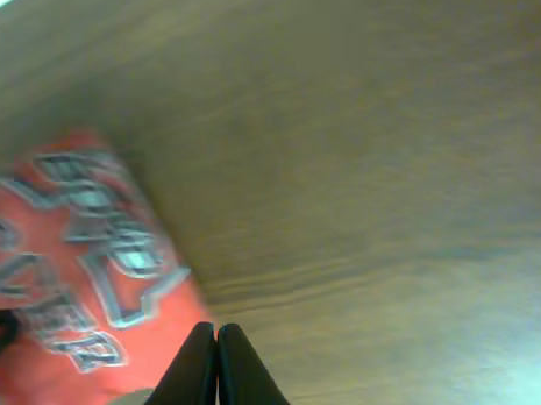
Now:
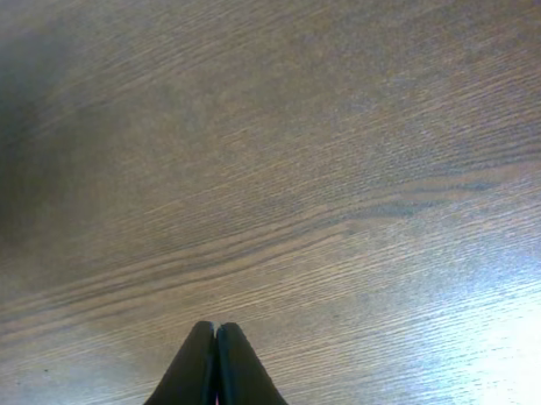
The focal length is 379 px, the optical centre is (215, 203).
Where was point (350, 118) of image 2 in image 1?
[423, 159]
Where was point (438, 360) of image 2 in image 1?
out of view
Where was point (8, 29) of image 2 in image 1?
[94, 58]
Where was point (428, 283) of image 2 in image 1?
[501, 332]
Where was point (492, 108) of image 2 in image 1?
out of view
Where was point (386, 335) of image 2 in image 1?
[452, 382]
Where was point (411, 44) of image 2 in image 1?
[490, 90]
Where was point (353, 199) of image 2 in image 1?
[423, 240]
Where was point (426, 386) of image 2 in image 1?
out of view
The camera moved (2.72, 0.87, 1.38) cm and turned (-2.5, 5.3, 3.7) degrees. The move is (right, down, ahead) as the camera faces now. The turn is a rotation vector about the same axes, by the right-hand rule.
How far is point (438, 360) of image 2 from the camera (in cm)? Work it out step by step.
Match in image 1: out of view, so can't triangulate
Estimated depth ≈ 26.2 cm
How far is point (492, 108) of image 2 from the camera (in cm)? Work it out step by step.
Match in image 1: out of view, so can't triangulate
Estimated depth ≈ 26.3 cm
